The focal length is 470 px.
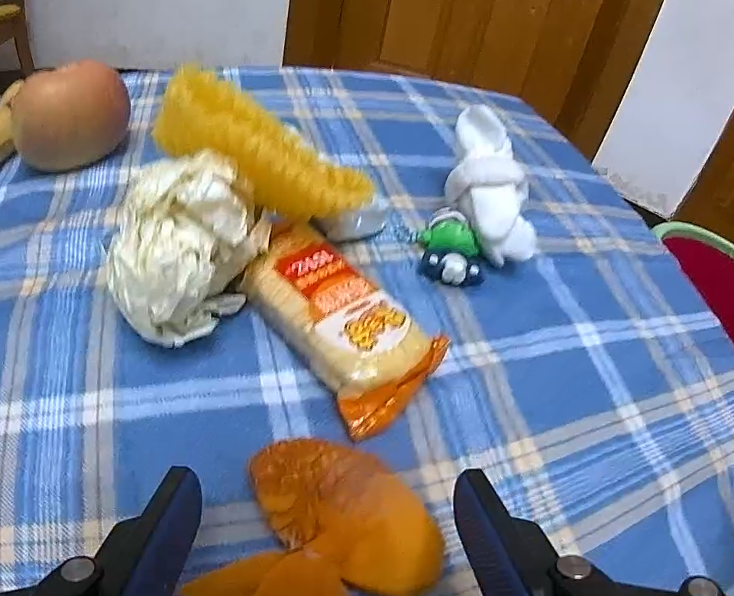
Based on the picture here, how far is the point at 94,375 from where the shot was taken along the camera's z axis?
5.88 inches

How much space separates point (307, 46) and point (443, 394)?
1.361 meters

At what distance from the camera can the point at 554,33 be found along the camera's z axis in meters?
1.248

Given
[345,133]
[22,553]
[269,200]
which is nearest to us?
[22,553]

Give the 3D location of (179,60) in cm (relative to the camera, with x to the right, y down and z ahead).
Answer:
(-60.1, -81.6, 134.2)

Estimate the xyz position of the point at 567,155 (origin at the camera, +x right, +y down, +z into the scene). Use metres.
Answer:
(0.177, -0.129, 0.377)

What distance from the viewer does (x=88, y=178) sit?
0.227m

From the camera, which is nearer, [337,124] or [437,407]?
[437,407]

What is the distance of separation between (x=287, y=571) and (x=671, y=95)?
1498 millimetres

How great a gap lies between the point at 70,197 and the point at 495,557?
0.833 feet

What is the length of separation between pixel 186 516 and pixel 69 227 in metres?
0.169

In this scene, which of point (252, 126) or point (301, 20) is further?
point (301, 20)

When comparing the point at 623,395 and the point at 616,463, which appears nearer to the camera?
the point at 616,463

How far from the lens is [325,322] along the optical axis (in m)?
0.160

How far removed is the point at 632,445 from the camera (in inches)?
6.94

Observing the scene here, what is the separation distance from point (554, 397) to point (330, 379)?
98mm

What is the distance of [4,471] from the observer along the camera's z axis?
11.6cm

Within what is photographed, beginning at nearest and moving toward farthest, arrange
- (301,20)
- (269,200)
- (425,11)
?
1. (269,200)
2. (301,20)
3. (425,11)

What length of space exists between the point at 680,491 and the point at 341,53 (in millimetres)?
1627

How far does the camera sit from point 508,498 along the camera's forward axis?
5.94 inches

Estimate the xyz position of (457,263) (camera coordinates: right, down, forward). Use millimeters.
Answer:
(42, -16, 214)

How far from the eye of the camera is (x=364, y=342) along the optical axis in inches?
6.22

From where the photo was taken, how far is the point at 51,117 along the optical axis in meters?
0.193
